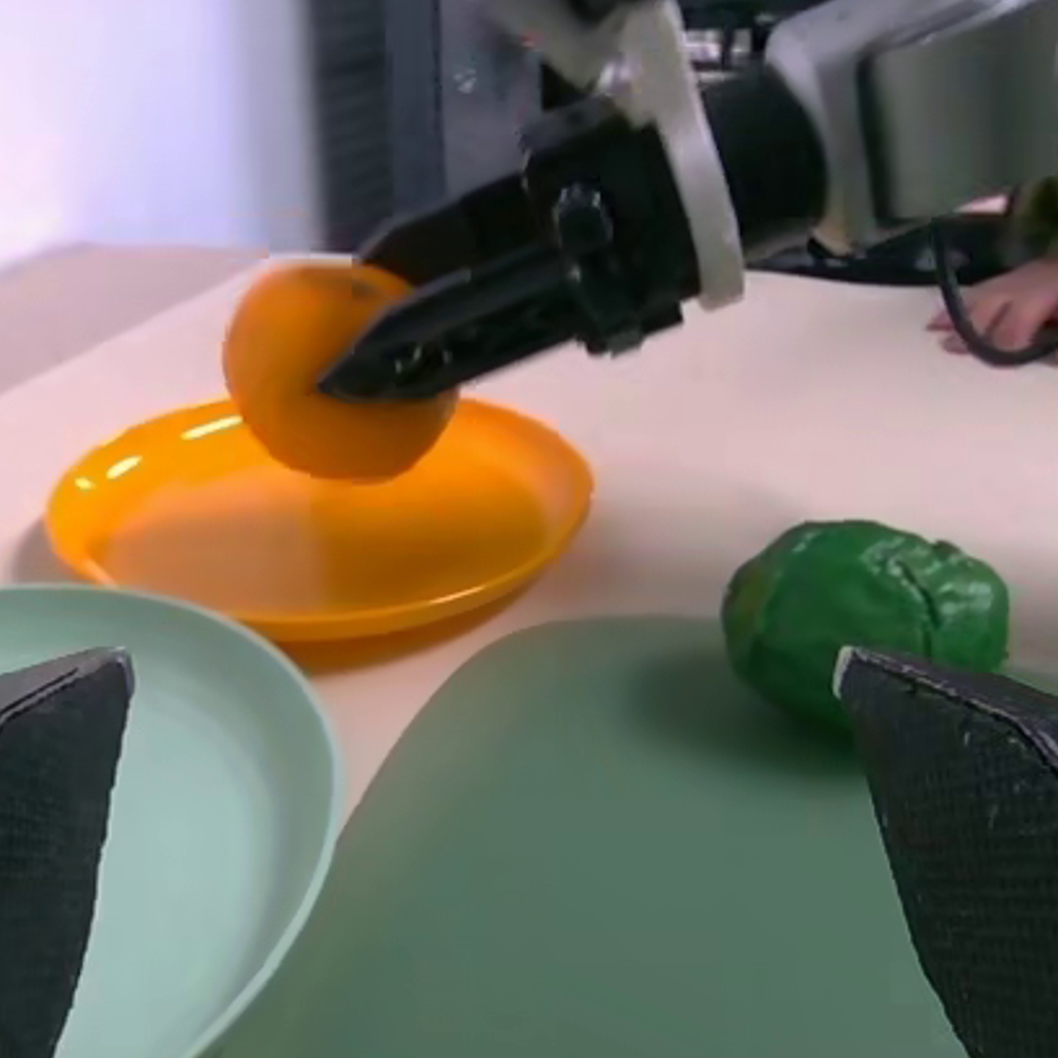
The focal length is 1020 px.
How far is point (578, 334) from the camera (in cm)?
26.5
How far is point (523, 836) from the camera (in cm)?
23.4
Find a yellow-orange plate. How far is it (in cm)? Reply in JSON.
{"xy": [177, 510], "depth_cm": 38.3}
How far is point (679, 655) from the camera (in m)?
0.294
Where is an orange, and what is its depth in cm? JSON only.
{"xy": [303, 311], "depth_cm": 28.6}
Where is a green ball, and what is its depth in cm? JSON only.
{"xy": [834, 583], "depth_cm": 23.8}
